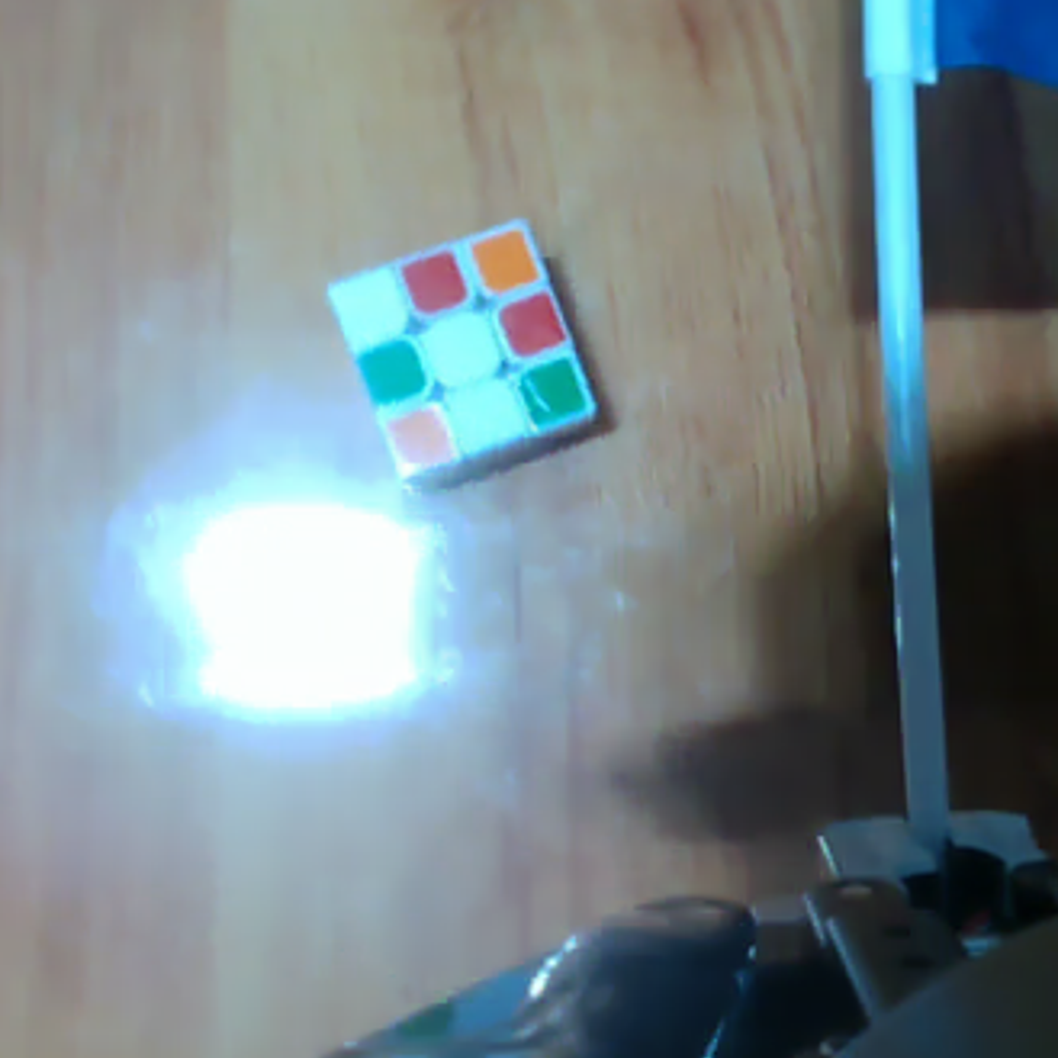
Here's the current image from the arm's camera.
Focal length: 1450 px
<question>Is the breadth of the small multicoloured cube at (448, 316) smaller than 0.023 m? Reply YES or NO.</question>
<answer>NO</answer>
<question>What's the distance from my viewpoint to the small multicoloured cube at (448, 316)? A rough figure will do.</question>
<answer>Somewhere near 0.38 m.</answer>
